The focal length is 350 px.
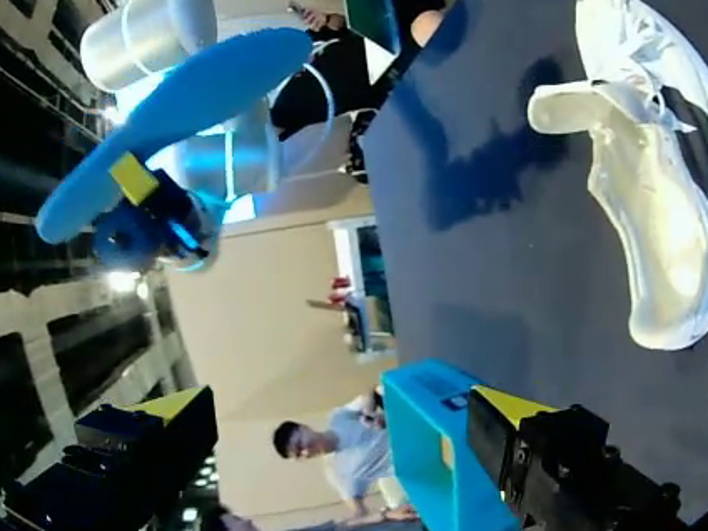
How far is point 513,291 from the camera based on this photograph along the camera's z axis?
19.01 inches

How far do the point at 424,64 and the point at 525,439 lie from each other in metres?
0.678

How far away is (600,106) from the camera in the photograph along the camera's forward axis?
0.565ft

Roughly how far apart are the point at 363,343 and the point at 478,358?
131.1 cm

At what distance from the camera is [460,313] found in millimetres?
660

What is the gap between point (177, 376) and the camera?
18.011ft

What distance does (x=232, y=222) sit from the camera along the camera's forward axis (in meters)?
2.279

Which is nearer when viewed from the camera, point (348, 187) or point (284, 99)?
point (284, 99)

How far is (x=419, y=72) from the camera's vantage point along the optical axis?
2.027 ft

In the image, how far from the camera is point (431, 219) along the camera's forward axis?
2.354 feet

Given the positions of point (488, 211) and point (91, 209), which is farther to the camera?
point (488, 211)

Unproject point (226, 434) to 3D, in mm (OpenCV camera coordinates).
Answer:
(-1006, 1359, 2457)

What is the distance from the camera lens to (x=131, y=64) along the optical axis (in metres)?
0.323

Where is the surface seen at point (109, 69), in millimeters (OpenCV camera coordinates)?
(-306, -246, 314)

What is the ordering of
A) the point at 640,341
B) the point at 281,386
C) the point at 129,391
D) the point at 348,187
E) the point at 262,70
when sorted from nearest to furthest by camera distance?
the point at 640,341, the point at 262,70, the point at 348,187, the point at 281,386, the point at 129,391

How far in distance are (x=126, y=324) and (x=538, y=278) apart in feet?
20.014

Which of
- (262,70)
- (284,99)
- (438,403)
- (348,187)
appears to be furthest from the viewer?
(348,187)

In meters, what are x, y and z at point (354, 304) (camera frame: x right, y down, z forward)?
(0.005, 0.211, 1.894)

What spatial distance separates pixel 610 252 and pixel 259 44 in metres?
0.368

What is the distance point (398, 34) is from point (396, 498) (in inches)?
83.43

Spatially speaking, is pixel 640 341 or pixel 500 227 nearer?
pixel 640 341

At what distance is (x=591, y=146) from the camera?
29.0cm

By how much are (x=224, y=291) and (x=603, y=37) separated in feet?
8.044
